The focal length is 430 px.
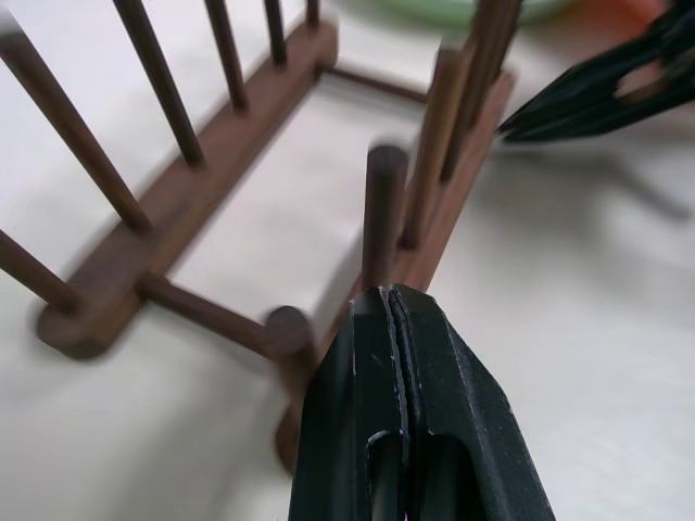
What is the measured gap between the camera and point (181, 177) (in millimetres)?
185

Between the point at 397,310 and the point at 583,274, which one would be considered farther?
the point at 583,274

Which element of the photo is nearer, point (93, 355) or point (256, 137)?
point (93, 355)

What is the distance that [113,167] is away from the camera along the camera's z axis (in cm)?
14.9

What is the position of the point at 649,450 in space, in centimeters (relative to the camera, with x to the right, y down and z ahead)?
(10.0, 6.2, 14.1)

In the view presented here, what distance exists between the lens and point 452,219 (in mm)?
175

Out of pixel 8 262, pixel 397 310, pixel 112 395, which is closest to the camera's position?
pixel 397 310

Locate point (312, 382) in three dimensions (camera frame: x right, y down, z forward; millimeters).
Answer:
(-6, 20, 74)

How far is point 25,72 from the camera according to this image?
112 millimetres

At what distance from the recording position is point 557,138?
19.6 centimetres

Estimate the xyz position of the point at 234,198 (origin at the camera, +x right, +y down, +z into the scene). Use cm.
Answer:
(-5.2, -3.1, 19.6)

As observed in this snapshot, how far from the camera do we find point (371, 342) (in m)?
0.073

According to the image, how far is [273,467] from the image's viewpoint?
138 millimetres

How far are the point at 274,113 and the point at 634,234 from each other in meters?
0.175

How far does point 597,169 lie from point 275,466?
7.64 inches

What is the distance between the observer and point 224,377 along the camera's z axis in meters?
0.154

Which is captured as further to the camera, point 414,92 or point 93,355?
point 414,92

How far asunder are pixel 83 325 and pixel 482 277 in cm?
15.1

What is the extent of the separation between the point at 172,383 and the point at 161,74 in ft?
0.368

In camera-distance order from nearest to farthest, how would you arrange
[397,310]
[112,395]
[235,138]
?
1. [397,310]
2. [112,395]
3. [235,138]

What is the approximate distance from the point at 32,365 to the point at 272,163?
12.8 cm

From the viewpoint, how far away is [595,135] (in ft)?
0.621

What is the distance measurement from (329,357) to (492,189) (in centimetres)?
15.0
